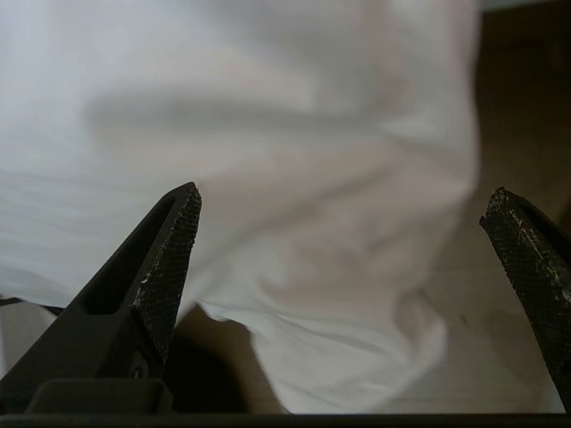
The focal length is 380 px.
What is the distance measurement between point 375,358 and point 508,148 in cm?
54.2

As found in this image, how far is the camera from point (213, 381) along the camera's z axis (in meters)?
0.64

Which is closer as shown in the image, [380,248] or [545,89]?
[380,248]

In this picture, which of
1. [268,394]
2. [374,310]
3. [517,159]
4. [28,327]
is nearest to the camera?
[374,310]

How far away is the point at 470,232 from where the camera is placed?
1.981ft

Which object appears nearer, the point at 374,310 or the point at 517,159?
the point at 374,310

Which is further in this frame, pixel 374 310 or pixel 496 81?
pixel 496 81

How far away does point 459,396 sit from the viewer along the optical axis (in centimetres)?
64.3

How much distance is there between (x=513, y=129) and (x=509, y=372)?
1.319 feet

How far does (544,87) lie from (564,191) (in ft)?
0.55

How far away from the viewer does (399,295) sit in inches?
7.30

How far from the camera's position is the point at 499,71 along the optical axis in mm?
591

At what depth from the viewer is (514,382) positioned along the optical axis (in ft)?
1.98

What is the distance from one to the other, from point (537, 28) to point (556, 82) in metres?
0.09

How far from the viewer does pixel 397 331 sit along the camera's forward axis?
0.18 meters

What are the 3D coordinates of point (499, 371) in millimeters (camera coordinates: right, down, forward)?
(359, 265, 608)

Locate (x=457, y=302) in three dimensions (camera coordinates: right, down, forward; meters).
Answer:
(0.290, 0.150, 0.621)

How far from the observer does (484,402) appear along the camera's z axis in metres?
0.63

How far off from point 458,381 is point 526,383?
0.350 feet

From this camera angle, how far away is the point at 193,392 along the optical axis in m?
0.59

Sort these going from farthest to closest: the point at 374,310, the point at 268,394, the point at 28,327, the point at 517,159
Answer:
the point at 268,394
the point at 517,159
the point at 28,327
the point at 374,310

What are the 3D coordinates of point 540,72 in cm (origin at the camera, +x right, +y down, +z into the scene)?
(40.4, -22.5, 57.2)

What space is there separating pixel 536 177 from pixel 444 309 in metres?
0.26
